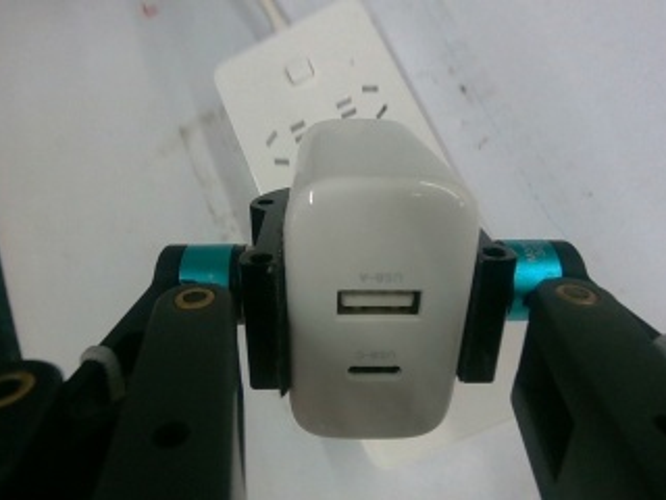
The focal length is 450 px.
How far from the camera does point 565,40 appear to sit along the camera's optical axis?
23.5 cm

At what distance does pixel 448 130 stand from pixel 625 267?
0.349ft

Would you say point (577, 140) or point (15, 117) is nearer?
point (577, 140)

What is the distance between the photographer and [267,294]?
83mm

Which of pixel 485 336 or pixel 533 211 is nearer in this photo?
pixel 485 336

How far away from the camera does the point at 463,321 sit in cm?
8.7

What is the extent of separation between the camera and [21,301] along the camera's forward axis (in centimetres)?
26.9

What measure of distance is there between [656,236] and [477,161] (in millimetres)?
88

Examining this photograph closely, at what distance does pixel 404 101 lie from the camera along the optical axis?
0.701 feet

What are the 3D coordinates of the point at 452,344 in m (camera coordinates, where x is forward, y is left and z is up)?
(0.088, -0.023, -0.018)

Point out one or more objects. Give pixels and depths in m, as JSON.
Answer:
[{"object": "white USB charger", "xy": [381, 303], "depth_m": 0.084}]

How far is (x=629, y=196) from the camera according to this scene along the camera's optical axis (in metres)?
0.216

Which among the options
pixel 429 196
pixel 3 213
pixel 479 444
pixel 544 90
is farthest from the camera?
pixel 3 213

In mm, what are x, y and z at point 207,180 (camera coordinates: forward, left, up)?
(259, 73, 40)

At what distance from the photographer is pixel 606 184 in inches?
8.63

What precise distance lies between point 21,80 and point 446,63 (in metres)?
0.277

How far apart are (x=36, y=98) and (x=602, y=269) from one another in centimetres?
35.0

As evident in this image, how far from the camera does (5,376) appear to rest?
0.192 ft
